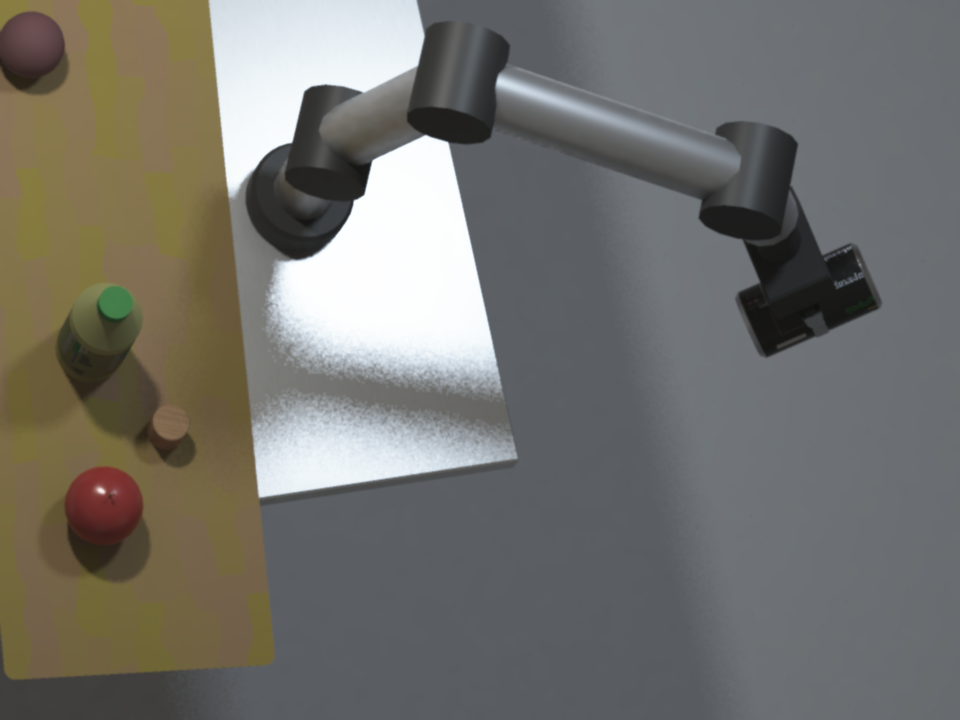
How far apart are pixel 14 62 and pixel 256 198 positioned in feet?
0.83

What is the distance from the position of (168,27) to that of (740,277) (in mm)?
1156

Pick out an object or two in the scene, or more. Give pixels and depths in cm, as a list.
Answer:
- bottle (98,332): 382.5 cm
- ball (31,44): 394.6 cm

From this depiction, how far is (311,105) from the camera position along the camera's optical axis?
385.8 centimetres

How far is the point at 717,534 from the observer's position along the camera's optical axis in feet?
16.14

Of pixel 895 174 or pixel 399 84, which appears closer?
pixel 399 84

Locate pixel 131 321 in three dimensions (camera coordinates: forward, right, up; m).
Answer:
(3.832, -0.307, 0.034)

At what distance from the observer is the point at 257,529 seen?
392.9 centimetres

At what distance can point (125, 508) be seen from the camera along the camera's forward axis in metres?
3.84

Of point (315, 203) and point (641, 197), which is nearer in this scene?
point (315, 203)

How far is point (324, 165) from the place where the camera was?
3828 millimetres

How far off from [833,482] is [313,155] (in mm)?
1305

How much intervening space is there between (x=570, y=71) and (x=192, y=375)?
1.20 m

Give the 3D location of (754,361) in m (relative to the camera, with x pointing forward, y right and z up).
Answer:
(4.992, 0.315, -0.002)

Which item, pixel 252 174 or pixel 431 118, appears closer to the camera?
pixel 431 118

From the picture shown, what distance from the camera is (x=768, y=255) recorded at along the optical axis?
3877 mm

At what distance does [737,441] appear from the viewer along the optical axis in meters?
4.96

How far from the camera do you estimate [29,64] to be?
3953mm
